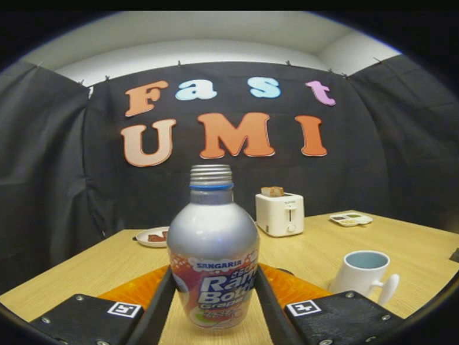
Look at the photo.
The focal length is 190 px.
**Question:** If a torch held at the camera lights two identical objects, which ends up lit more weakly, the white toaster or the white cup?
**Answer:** the white toaster

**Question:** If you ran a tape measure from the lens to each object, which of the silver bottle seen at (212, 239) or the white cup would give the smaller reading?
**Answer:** the silver bottle

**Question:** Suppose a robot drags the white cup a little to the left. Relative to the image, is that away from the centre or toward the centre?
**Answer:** toward the centre

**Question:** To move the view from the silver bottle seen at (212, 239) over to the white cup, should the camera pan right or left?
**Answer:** right

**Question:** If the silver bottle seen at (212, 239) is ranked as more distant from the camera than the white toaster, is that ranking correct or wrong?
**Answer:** wrong

